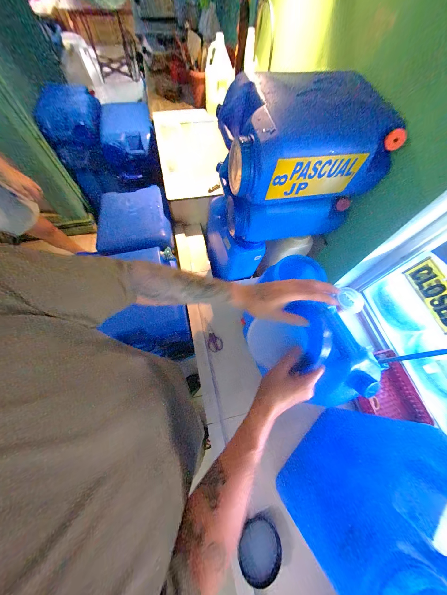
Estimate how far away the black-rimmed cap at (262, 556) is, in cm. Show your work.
Opposite edges: (260, 513), (259, 589)
Physical size parallel to the image plane ≈ 20.8 cm
Size in pixels = √((260 - 259)² + (589 - 513)²) = 76 px
Focal length ≈ 200 px
Depth = focal length × physical size / size in pixels = 200 × 20.8 / 76 = 54.7 cm
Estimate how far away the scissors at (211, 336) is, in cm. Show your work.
Opposite edges: (204, 321), (223, 347)
Physical size parallel to the image plane ≈ 12.7 cm
Size in pixels = √((223 - 204)² + (347 - 321)²) = 32 px
Depth = focal length × physical size / size in pixels = 200 × 12.7 / 32 = 79.4 cm
